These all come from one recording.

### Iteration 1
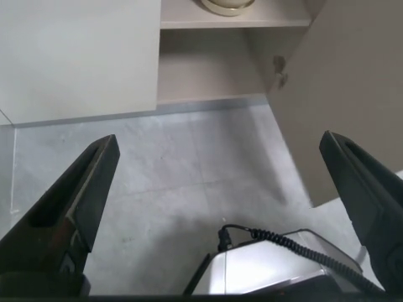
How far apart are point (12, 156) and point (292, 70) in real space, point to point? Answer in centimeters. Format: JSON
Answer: {"answer_cm": 84.0}

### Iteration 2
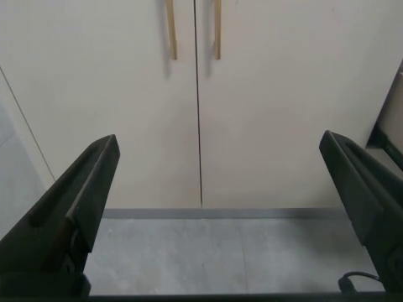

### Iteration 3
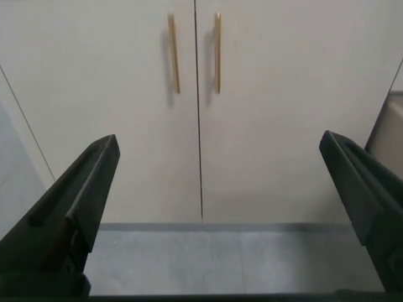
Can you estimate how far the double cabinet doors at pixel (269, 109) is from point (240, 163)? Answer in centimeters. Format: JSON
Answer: {"answer_cm": 16.2}
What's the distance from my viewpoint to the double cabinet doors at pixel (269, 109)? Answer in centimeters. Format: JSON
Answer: {"answer_cm": 59.9}
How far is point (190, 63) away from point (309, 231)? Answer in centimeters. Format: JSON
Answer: {"answer_cm": 69.8}
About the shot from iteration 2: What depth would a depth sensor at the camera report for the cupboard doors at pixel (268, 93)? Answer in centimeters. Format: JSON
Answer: {"answer_cm": 57.7}
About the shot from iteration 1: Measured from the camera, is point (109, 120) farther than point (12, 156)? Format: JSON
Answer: {"answer": true}
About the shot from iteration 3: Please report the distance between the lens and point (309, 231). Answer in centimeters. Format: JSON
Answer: {"answer_cm": 91.8}
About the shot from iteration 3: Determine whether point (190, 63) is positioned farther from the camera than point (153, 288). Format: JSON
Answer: {"answer": false}
